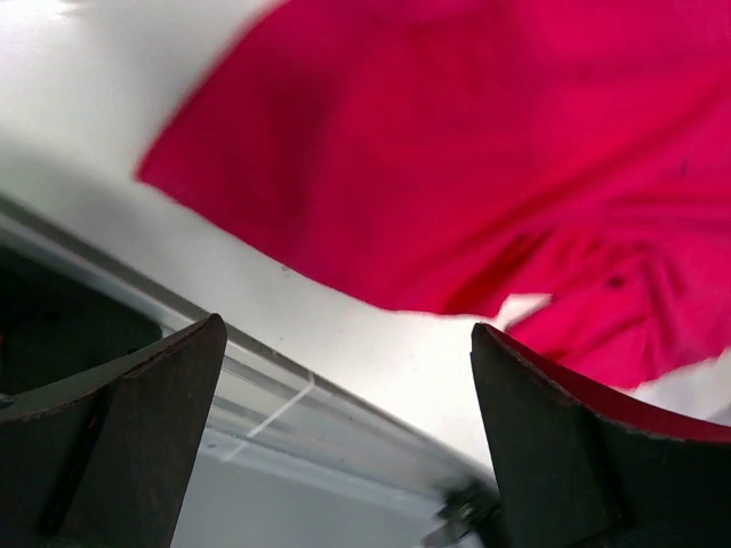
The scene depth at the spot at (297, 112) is 17.9 centimetres.
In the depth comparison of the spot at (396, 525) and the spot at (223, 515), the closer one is the spot at (223, 515).
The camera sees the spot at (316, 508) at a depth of 41.2 centimetres.
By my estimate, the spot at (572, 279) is 30.0 centimetres from the camera.
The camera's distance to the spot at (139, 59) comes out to 15.3 centimetres.
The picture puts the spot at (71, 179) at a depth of 17.0 centimetres.
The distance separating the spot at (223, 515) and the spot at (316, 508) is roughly 8.9 centimetres.
